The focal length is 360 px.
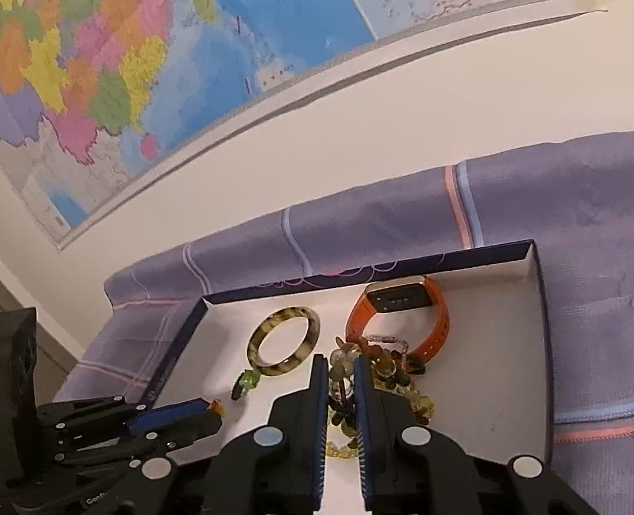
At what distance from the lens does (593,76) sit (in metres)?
0.178

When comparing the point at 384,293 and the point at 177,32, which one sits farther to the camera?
the point at 177,32

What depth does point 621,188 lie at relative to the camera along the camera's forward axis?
194 mm

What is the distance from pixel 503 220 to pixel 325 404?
0.230 meters

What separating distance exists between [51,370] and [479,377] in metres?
1.651

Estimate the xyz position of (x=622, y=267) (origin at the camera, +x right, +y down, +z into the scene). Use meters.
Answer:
(0.185, 0.004, 0.163)

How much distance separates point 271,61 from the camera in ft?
0.870

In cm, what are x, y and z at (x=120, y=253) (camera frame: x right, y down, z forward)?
(-35.1, -1.1, 57.8)

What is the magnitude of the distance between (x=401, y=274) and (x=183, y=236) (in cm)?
33.8

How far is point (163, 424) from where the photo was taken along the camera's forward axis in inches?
7.74

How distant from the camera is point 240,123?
319mm

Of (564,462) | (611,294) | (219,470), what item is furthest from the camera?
(611,294)

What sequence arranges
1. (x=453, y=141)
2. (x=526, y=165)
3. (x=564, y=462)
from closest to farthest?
1. (x=564, y=462)
2. (x=526, y=165)
3. (x=453, y=141)

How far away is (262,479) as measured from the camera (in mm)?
64

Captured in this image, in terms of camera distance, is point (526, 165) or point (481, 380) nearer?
point (481, 380)

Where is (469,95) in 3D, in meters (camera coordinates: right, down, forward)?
(0.110, -0.121, 0.232)

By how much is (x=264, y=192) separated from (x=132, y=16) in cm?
23.6

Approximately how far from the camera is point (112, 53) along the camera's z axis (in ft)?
0.972

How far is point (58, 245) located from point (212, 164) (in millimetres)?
581

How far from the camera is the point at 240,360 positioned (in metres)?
0.292

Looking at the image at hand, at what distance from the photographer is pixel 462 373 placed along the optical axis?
0.182 metres

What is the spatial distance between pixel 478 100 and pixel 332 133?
124 mm

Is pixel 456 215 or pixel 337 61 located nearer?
pixel 337 61
